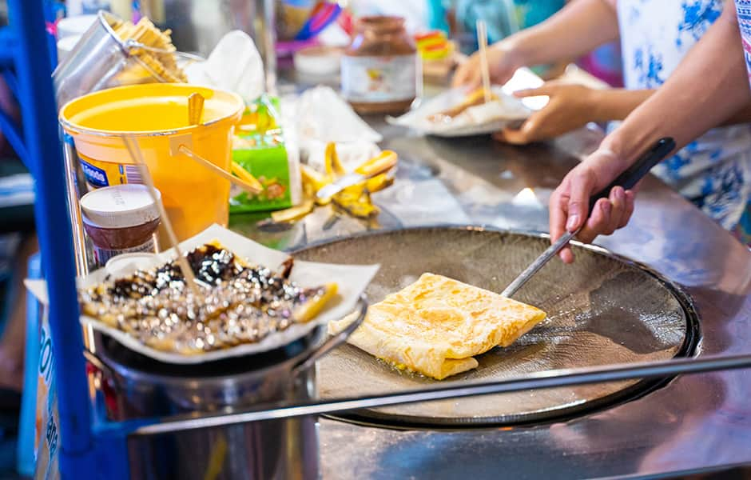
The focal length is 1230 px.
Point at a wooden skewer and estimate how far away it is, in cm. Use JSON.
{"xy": [162, 212], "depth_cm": 104.3}
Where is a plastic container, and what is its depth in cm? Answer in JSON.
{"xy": [159, 146], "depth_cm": 134.3}
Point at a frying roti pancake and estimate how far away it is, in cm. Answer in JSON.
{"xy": [440, 326], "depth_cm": 130.5}
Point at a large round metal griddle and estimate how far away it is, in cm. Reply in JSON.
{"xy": [567, 339], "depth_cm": 131.2}
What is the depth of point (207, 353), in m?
0.989
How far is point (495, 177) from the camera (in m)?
1.816
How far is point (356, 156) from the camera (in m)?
1.784
